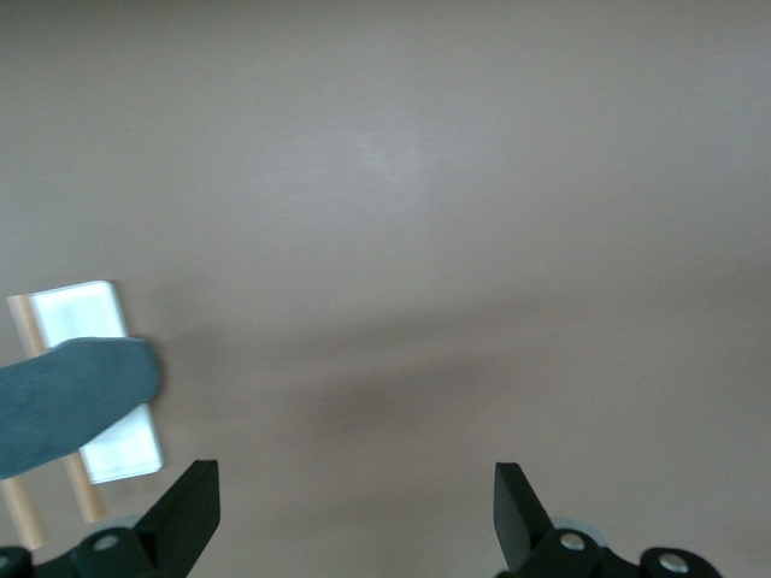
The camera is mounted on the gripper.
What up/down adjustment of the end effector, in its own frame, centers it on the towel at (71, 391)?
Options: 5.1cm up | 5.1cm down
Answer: 5.1cm down
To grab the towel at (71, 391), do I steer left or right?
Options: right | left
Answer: left
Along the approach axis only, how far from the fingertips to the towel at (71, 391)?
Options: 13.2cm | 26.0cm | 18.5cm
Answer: 26.0cm
